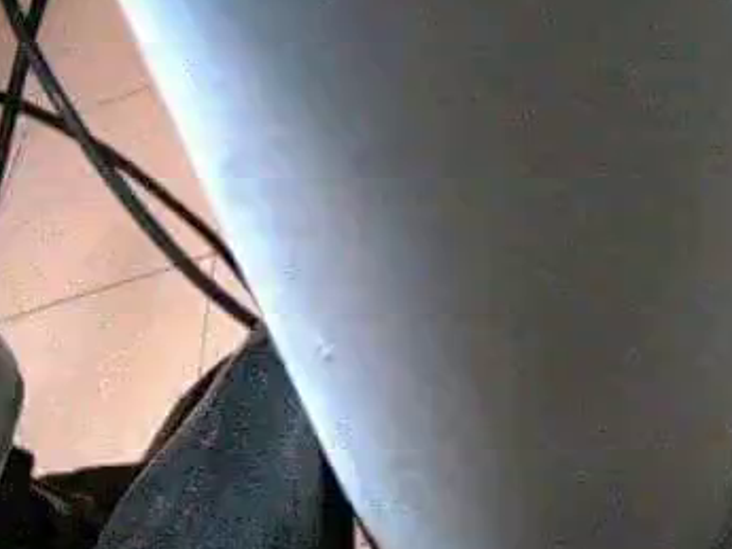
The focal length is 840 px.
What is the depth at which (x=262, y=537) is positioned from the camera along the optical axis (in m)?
0.065

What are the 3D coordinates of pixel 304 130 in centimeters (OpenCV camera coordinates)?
(-0.3, -0.8, 4.5)

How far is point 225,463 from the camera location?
0.071 metres

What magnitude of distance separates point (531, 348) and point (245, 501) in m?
0.028

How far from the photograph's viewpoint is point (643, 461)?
0.199ft

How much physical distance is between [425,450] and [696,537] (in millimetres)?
28

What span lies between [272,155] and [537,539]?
0.039 meters

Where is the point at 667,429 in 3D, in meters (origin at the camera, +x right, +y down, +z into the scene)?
(0.022, 0.011, 0.059)

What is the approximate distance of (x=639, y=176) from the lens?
44 millimetres

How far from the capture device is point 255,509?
6.7cm

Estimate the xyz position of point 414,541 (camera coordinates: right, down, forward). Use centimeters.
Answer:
(0.4, 2.3, 7.2)

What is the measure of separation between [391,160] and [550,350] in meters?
0.017

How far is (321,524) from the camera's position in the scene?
7.0 cm

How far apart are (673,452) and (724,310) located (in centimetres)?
1.4

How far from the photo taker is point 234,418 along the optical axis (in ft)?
0.248

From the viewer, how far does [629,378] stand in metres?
0.055

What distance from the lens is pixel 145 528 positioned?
68 millimetres
